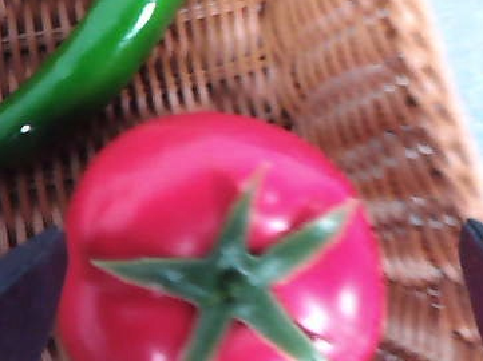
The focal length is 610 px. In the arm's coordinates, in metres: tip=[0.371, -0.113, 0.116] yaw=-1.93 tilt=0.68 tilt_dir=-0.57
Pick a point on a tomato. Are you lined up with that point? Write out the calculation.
Tomato: pixel (225, 264)
Spot straight below the gripper: (263, 243)
Error right in the picture ~ -0.008 m
Error up in the picture ~ -0.004 m
Picture right, in the arm's axes = (cos(yaw), sin(yaw)) = (cos(-1.93), sin(-1.93)) = (-0.352, -0.936)
Picture up, in the arm's axes = (-sin(yaw), cos(yaw)) = (0.936, -0.352)
Move = error right * picture right + error up * picture up = -0.008 * (-0.352, -0.936) + (-0.004) * (0.936, -0.352) = (-0.001, 0.009) m
Goal = tip + move = (0.371, -0.113) + (-0.001, 0.009) = (0.370, -0.104) m
Distance to move = sqrt((-0.001)**2 + 0.009**2) = 0.009 m
Lined up (within 0.02 m)? 0.009 < 0.02, so yes
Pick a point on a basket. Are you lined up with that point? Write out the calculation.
Basket: pixel (363, 28)
Spot straight below the gripper: (263, 243)
Error right in the picture ~ 0.036 m
Error up in the picture ~ 0.065 m
Picture right, in the arm's axes = (cos(yaw), sin(yaw)) = (cos(-1.93), sin(-1.93)) = (-0.352, -0.936)
Picture up, in the arm's axes = (-sin(yaw), cos(yaw)) = (0.936, -0.352)
Move = error right * picture right + error up * picture up = 0.036 * (-0.352, -0.936) + 0.065 * (0.936, -0.352) = (0.048, -0.057) m
Goal = tip + move = (0.371, -0.113) + (0.048, -0.057) = (0.419, -0.170) m
Distance to move = sqrt(0.048**2 + (-0.057)**2) = 0.075 m
Lined up (within 0.02 m)? 0.075 >= 0.02, so no
